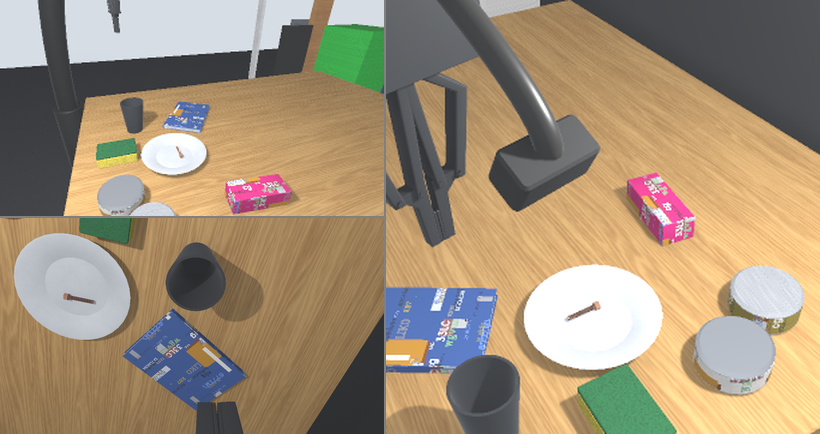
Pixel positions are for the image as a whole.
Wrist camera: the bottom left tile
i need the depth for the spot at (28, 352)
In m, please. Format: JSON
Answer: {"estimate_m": 0.472}
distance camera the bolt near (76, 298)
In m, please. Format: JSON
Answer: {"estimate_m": 0.408}
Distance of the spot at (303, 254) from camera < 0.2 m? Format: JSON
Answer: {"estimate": false}
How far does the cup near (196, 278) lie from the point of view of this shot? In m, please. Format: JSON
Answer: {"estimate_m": 0.380}
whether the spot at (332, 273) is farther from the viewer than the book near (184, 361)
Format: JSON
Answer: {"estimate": false}
